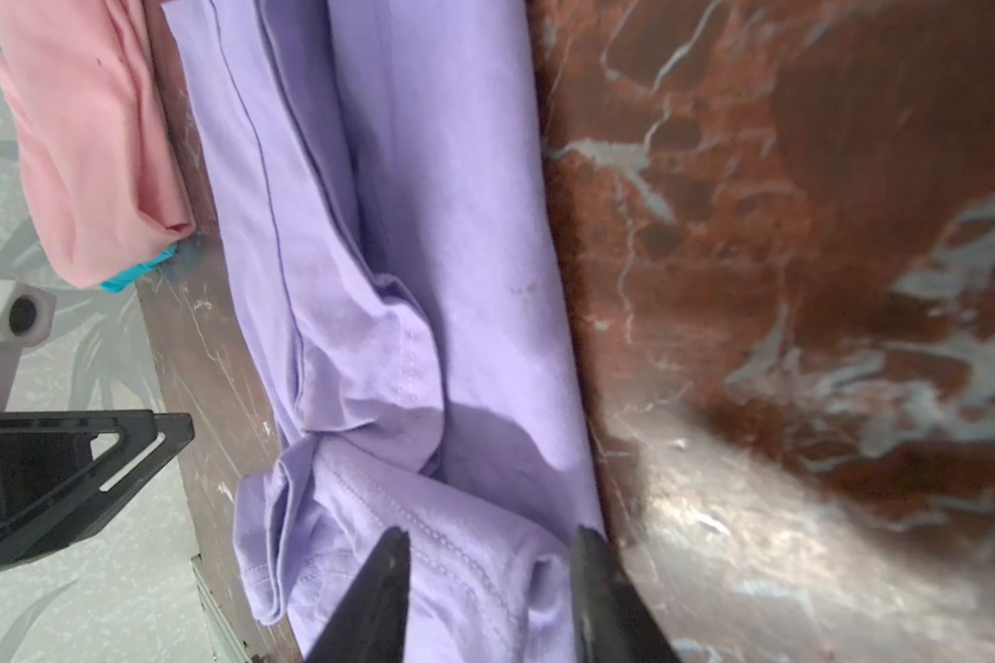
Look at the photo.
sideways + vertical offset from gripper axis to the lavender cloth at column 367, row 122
1.4 in to the left and 2.5 in up

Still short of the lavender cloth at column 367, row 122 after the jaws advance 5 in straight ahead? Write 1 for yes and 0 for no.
0

